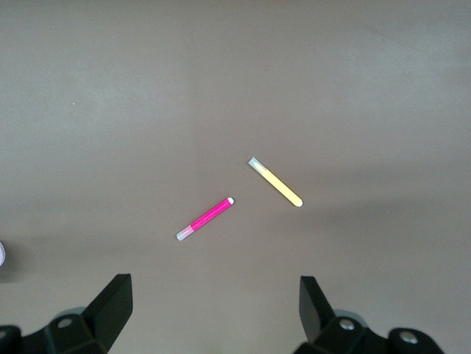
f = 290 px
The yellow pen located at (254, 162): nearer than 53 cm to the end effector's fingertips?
Yes.
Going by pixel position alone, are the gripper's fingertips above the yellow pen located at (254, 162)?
No.
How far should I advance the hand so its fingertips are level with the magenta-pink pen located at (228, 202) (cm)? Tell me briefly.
39.1 cm forward.
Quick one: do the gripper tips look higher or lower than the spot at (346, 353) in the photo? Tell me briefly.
In the photo, the gripper tips appear higher than the spot at (346, 353).
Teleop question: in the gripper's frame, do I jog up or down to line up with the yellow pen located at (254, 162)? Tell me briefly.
You'd move up.
